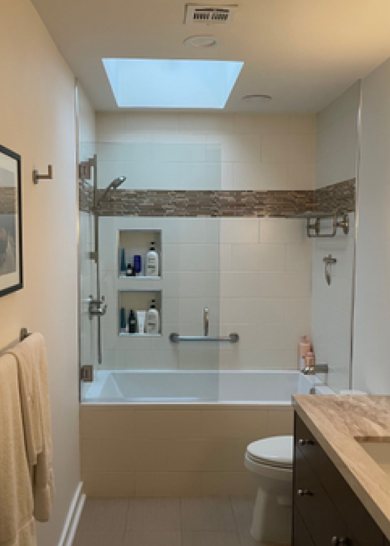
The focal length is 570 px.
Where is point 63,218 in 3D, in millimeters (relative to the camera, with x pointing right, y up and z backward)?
(-666, 277, -2872)

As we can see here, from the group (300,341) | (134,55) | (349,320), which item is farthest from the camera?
(300,341)

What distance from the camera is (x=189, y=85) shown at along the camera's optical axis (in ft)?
13.0

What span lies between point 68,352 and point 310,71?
78.1 inches

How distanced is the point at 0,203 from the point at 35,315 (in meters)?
0.64

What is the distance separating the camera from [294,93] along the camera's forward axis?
3518 millimetres

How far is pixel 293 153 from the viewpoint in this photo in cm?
420

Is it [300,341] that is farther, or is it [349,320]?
[300,341]

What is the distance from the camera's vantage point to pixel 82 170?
3.36 m

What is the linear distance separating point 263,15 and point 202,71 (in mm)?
1673

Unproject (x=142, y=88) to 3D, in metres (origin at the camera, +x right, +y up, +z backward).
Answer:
(-0.36, 1.28, -3.96)

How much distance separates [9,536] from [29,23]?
5.98 feet

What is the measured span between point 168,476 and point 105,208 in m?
1.70

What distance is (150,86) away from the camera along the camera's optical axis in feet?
13.0

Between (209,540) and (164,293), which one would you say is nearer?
(209,540)

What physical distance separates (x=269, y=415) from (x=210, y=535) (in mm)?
789

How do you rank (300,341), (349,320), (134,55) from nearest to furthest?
1. (134,55)
2. (349,320)
3. (300,341)

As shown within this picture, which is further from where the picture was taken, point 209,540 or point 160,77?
point 160,77

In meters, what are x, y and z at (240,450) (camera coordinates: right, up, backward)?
(0.28, -1.08, -3.41)

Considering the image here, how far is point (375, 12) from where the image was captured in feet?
7.49

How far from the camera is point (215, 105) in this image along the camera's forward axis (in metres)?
3.94

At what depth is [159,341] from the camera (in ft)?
11.8

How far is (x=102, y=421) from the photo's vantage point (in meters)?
3.41
